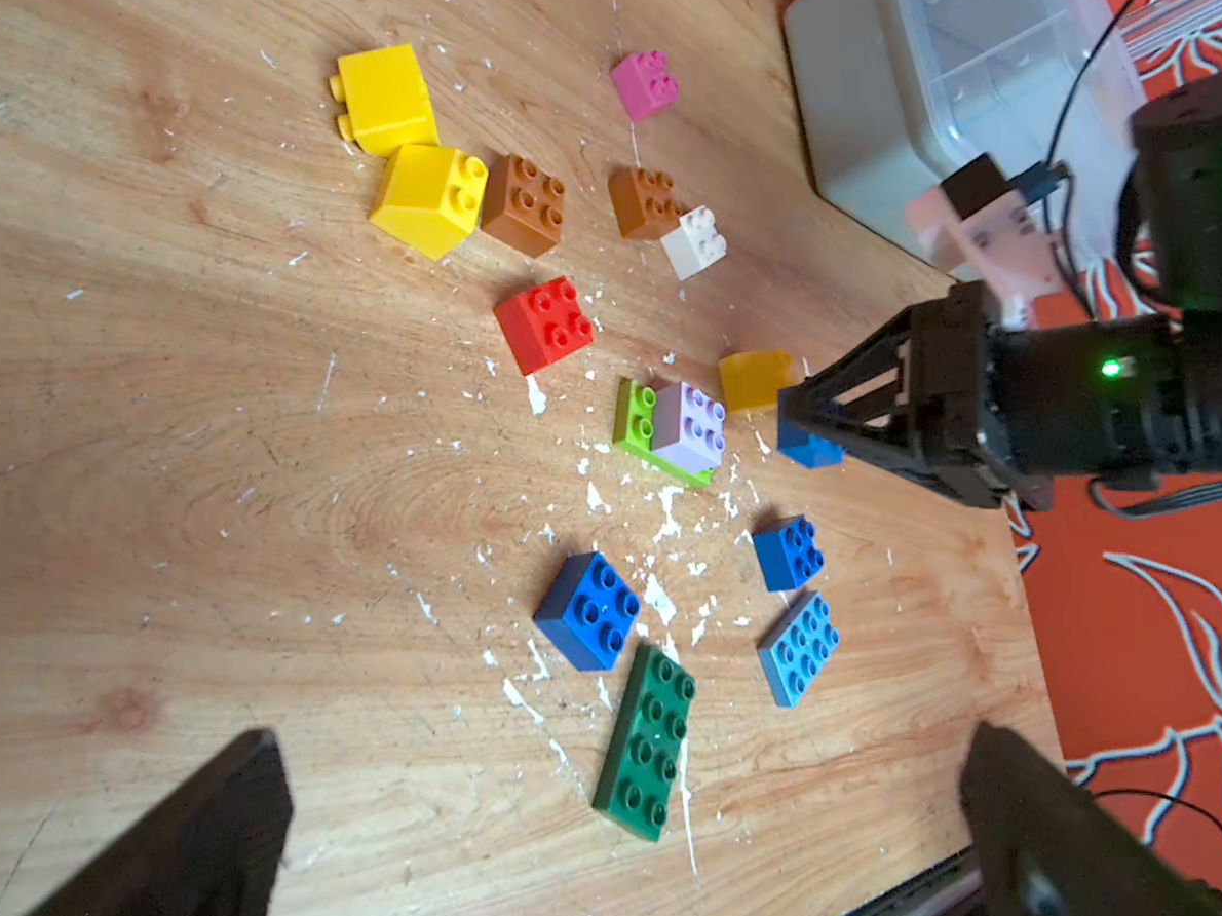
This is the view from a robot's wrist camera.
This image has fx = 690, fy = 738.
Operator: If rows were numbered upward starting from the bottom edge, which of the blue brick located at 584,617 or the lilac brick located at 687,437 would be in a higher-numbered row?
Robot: the lilac brick
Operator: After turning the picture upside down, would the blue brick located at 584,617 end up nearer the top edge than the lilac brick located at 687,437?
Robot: yes
